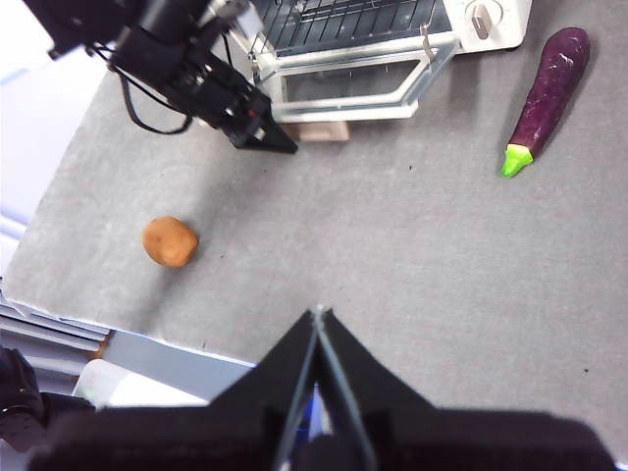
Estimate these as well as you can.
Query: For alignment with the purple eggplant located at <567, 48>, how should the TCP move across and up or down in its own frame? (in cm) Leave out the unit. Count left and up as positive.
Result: (-24.1, 8.5)
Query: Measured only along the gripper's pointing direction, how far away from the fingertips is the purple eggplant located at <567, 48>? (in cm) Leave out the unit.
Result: 35.5
